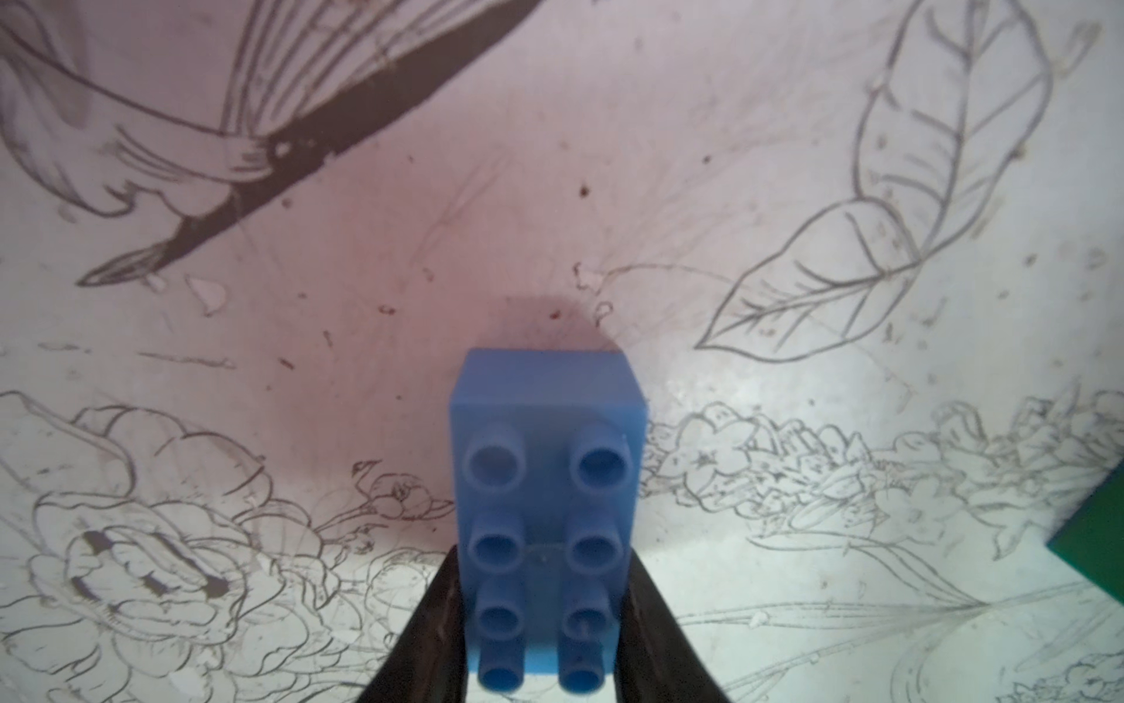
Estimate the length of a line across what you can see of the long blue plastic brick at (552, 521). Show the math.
Real size ~ 3.1 cm
Endpoints: (457, 519), (632, 524)
Size in the image = sqrt((632 - 457)**2 + (524 - 519)**2) = 175 px
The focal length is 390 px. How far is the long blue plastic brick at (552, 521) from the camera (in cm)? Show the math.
Depth = focal length * real size / size in the image = 390 * 3.1 / 175 = 6.9 cm
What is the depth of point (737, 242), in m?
0.071
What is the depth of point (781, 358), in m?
0.079
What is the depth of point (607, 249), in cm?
7.2
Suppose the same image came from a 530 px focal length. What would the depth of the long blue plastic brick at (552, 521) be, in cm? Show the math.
Depth = focal length * real size / size in the image = 530 * 3.1 / 175 = 9.4 cm
